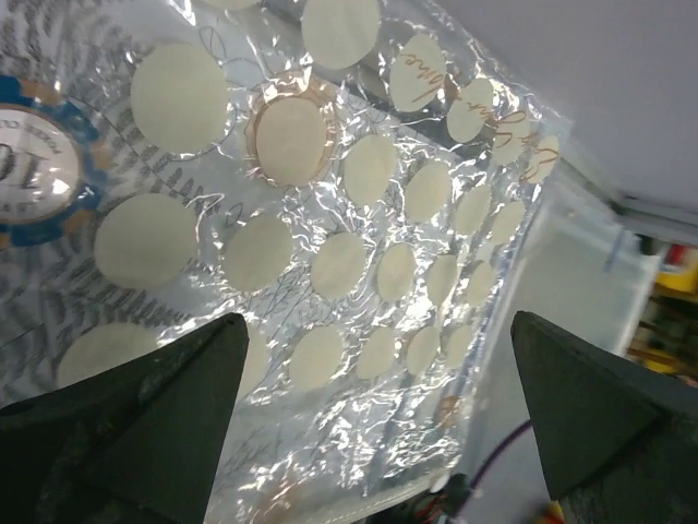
> What is the depth value of the surface at [75, 157]? A rough figure will do. Write numbers in words.
Five inches.
> The surface at [387, 464] or the surface at [596, 471]: which one is nearer the camera?
The surface at [596, 471].
> the camera and the surface at [614, 414] less than 5 inches apart? (Y/N)
Y.
> From the camera's point of view, how much farther is the surface at [156, 226] than the surface at [70, 110]? A rough figure will do. Write numbers in words.
One inch.
